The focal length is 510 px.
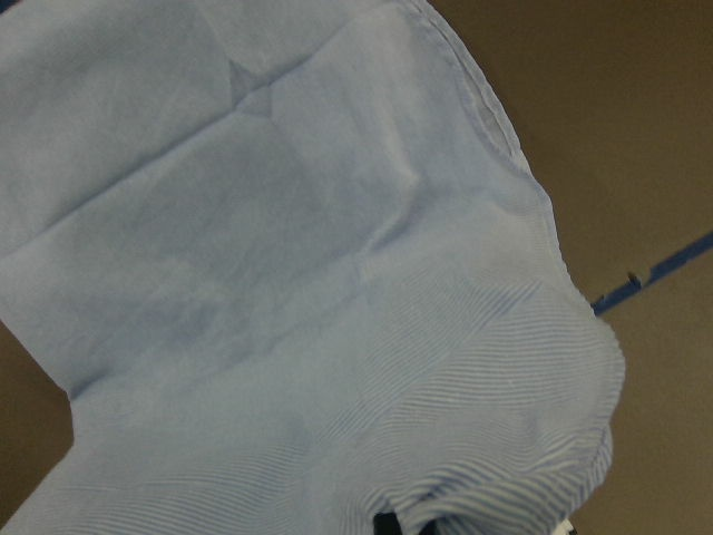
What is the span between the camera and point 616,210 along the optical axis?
1.113 feet

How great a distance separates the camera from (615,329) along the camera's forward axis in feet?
1.164

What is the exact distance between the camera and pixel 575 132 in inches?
13.04

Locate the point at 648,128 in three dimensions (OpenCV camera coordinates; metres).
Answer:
(0.186, -0.088, 0.328)

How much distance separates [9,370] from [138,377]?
0.357 feet

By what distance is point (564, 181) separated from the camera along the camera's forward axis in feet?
1.109

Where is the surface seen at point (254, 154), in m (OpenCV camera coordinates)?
(-0.068, -0.073, 0.337)

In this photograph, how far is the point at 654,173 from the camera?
333 mm

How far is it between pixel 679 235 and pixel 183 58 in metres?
0.344

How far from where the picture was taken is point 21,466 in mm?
418

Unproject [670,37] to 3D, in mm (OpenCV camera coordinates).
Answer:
(192, -141, 316)

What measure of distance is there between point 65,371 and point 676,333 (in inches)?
17.45

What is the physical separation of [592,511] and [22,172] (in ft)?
1.594

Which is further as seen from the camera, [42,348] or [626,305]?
[42,348]

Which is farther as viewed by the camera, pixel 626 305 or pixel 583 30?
pixel 626 305

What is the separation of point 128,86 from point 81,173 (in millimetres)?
69

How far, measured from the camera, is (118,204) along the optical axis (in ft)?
1.165

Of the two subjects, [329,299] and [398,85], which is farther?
[329,299]

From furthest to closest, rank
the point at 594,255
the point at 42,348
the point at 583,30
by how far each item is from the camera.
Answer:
1. the point at 42,348
2. the point at 594,255
3. the point at 583,30

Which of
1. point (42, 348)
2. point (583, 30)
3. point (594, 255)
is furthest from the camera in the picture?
point (42, 348)

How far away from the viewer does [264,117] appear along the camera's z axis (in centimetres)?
33.4

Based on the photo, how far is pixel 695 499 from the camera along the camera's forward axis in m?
0.384

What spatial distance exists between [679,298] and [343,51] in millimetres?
276
